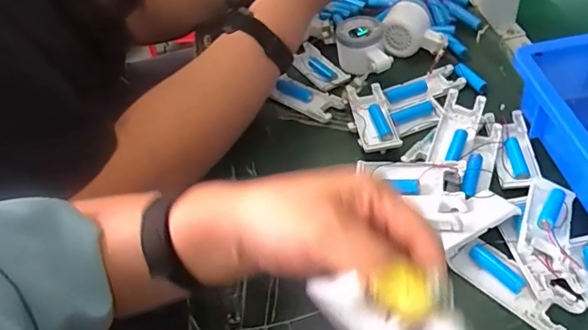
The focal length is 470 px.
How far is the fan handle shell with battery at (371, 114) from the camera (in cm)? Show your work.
Edges: (351, 86), (372, 153)
Actual size ≈ 7.8 cm
Size in the image = √((372 − 351)² + (153 − 86)²) = 70 px
Depth = focal length × actual size ÷ size in the image = 470 × 7.8 ÷ 70 = 52.4 cm
